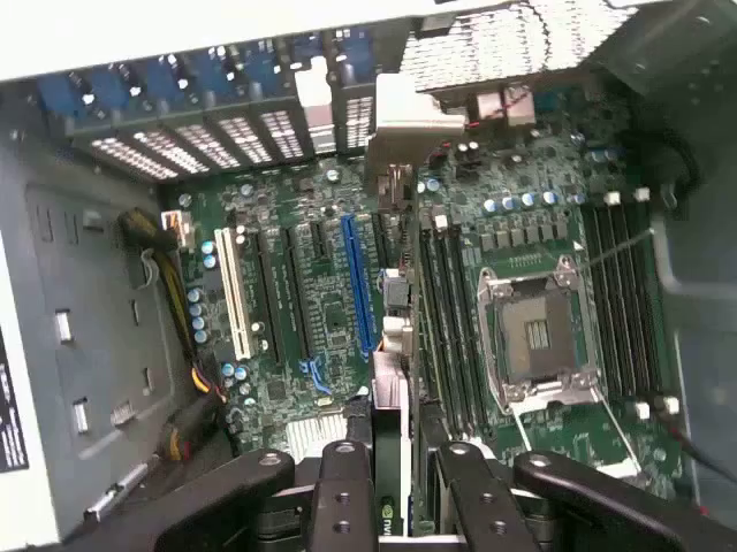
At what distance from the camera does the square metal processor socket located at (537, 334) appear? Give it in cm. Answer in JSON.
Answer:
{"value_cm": 31.8}
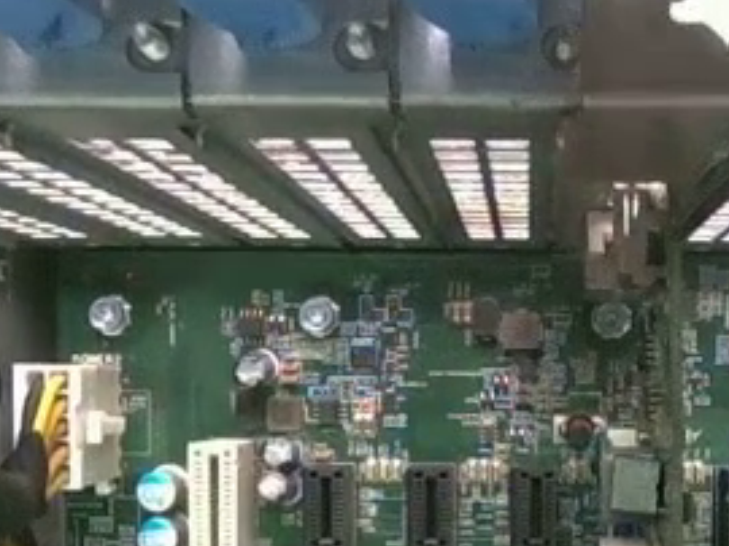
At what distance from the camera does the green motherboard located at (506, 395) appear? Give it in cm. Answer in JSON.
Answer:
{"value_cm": 21.2}
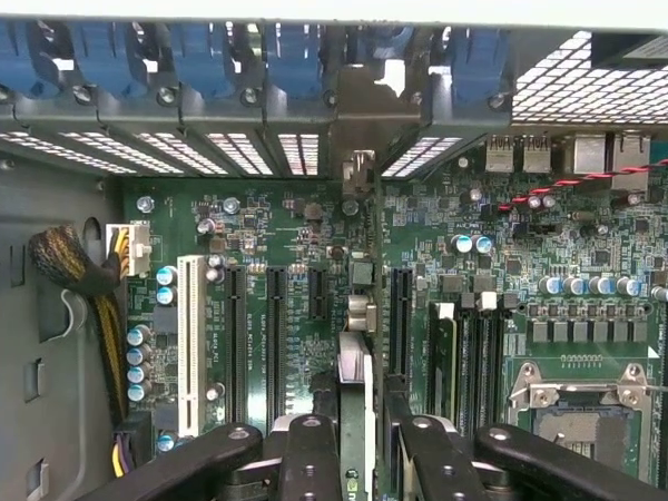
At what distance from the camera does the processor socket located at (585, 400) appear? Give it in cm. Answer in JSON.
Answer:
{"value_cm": 22.3}
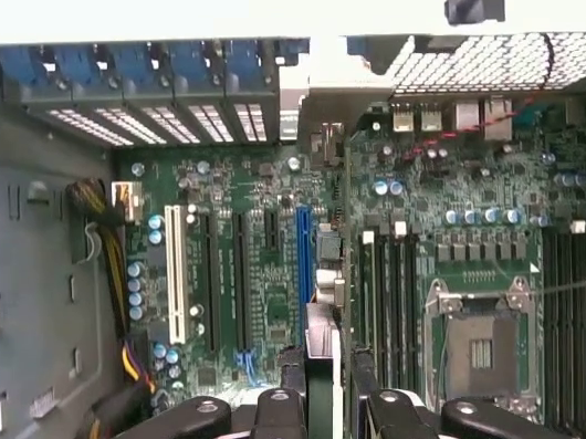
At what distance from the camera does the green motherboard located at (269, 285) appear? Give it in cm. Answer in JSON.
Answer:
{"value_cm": 28.3}
